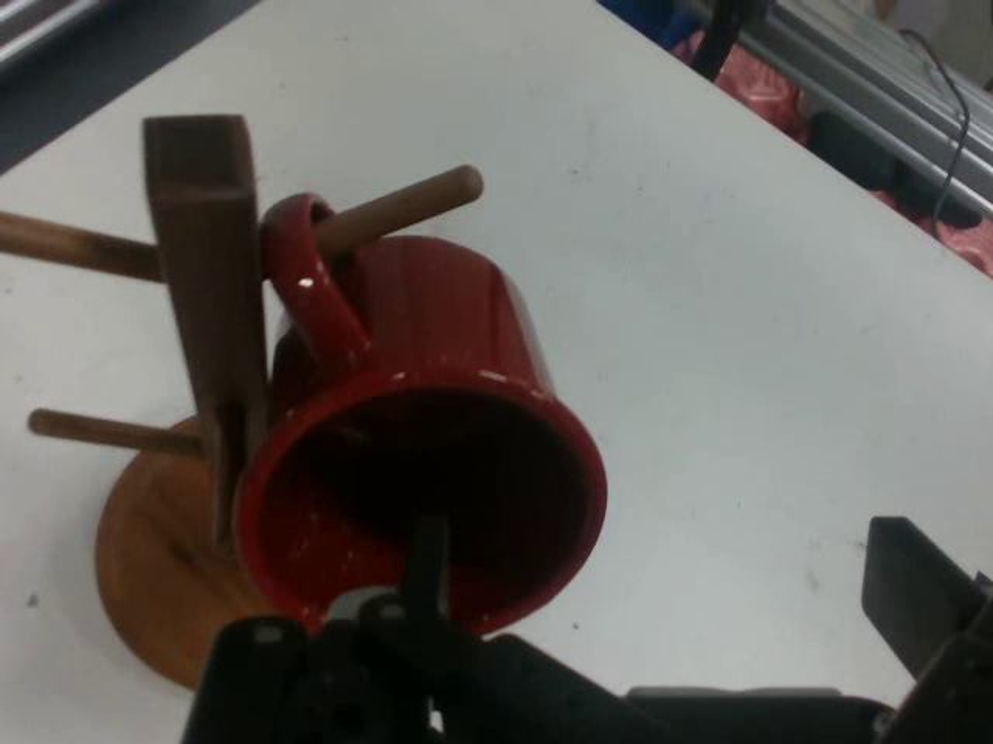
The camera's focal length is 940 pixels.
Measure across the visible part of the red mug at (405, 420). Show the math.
Physical size: about 8.5 cm
Opposite edges: (272, 408), (590, 438)
Apparent size = sqrt((590 - 272)^2 + (438 - 408)^2) = 319 px
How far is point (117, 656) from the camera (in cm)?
45.2
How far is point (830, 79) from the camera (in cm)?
82.7
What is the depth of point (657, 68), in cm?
69.2
